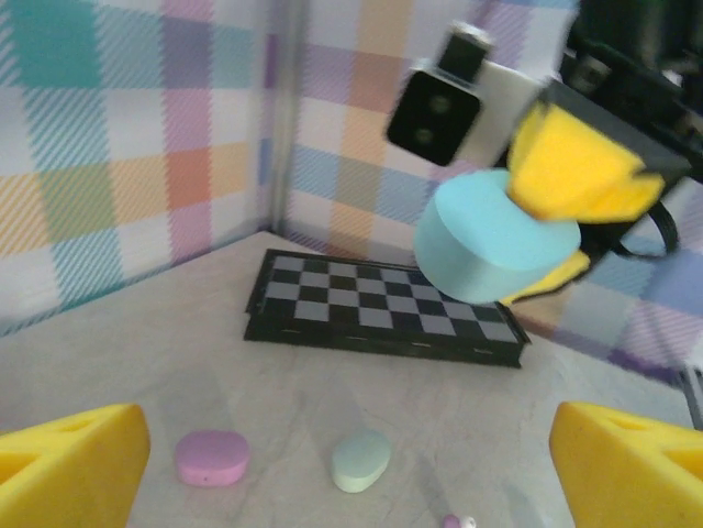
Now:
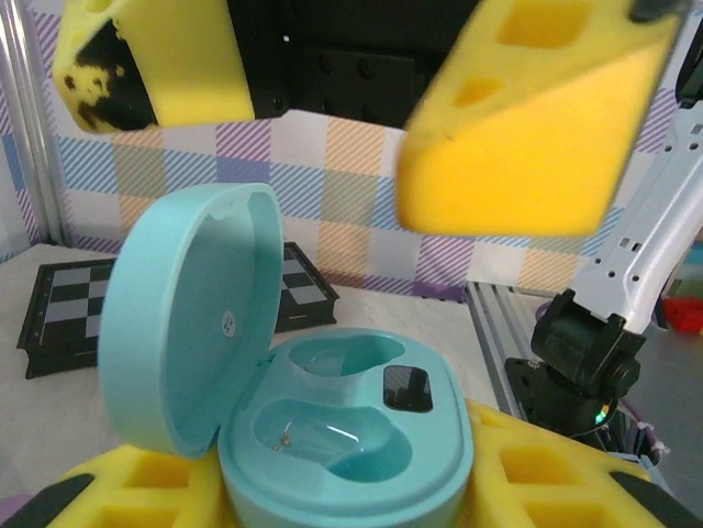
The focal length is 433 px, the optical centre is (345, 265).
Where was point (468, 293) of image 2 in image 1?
[685, 380]
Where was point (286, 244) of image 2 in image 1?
hidden
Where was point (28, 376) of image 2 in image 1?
[245, 338]
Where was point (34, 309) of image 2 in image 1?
[260, 283]
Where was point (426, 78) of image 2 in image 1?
out of view
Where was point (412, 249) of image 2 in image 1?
[620, 312]
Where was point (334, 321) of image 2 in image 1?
[519, 366]
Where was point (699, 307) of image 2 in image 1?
out of view
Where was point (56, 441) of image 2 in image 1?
[258, 399]
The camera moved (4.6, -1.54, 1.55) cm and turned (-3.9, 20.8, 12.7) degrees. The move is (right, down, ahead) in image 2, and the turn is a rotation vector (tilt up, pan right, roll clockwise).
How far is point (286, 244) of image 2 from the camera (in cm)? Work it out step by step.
Same point in image 1: hidden, so can't triangulate
Depth ≈ 70.1 cm
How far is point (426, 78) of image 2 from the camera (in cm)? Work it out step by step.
Same point in image 1: out of view, so can't triangulate
Depth ≈ 13.5 cm
